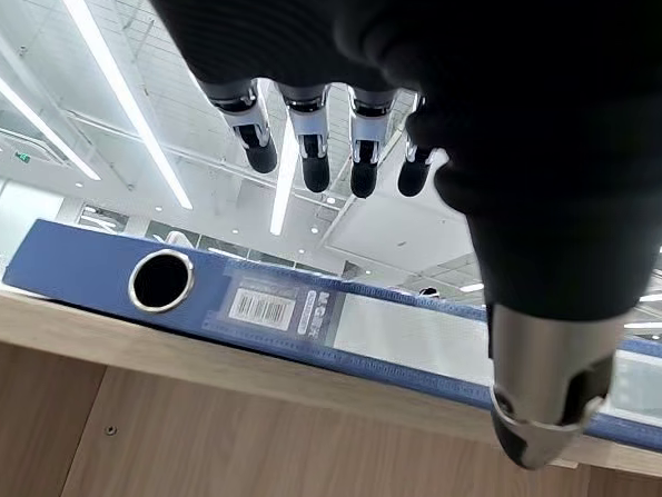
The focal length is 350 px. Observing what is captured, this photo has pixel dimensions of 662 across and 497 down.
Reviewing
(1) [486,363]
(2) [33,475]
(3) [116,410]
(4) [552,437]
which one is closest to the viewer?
(4) [552,437]

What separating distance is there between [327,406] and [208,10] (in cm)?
14.6

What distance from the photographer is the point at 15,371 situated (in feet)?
0.809

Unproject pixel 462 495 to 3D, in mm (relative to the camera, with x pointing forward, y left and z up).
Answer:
(383, -151, -285)

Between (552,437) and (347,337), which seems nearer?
(552,437)

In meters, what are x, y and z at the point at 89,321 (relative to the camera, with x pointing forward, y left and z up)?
(0.162, 0.111, -0.034)

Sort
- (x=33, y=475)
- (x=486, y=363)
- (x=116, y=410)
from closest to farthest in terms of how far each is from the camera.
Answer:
(x=486, y=363) → (x=33, y=475) → (x=116, y=410)

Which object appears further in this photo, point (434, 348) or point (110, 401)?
point (110, 401)

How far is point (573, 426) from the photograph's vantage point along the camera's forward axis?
0.070 meters

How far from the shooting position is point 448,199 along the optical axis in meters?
0.063

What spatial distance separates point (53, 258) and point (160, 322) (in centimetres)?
6.8

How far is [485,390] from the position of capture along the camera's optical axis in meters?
0.150

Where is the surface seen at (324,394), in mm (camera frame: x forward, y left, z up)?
(156, 3, -67)

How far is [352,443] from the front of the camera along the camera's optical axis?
1.265 feet

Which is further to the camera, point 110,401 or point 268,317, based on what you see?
point 110,401

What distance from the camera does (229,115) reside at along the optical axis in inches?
5.32

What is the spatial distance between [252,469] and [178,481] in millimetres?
80

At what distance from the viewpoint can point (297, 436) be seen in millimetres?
384

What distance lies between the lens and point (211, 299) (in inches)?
6.63

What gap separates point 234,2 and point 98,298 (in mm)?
158

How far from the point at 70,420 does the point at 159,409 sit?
0.078 meters

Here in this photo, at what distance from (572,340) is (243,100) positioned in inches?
4.52

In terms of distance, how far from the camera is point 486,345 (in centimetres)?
15.2
